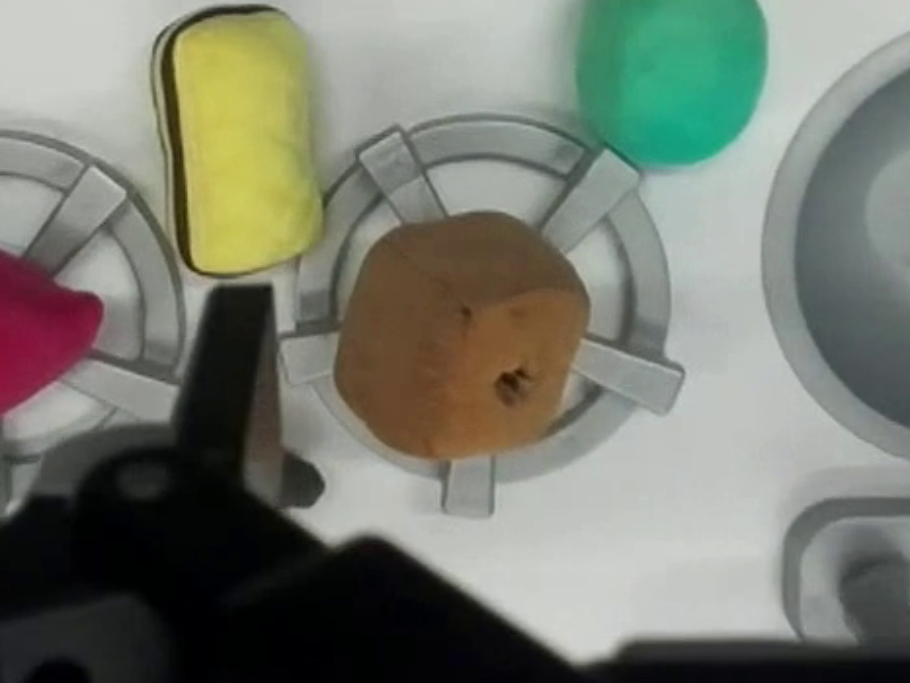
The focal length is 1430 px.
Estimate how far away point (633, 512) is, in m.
0.540
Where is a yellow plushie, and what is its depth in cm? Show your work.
Pixel: (247, 141)
Edge pixels: (167, 150), (312, 132)
Size in the image = sqrt((312 - 167)^2 + (150 - 132)^2) = 146 px
Actual size ≈ 4.9 cm
Depth = focal length * actual size / size in the image = 1430 * 4.9 / 146 = 48.0 cm
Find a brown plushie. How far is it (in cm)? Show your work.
Pixel: (457, 336)
Edge pixels: (423, 458), (500, 212)
Size in the image = sqrt((500 - 423)^2 + (458 - 212)^2) = 258 px
Actual size ≈ 8.7 cm
Depth = focal length * actual size / size in the image = 1430 * 8.7 / 258 = 48.2 cm
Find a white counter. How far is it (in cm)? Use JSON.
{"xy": [428, 32], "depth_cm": 51.4}
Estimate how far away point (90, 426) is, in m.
0.525
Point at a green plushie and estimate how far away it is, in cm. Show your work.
Pixel: (670, 57)
Edge pixels: (577, 59), (766, 59)
Size in the image = 766 - 577 = 189 px
Actual size ≈ 6.4 cm
Depth = focal length * actual size / size in the image = 1430 * 6.4 / 189 = 48.4 cm
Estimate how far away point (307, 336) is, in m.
0.524
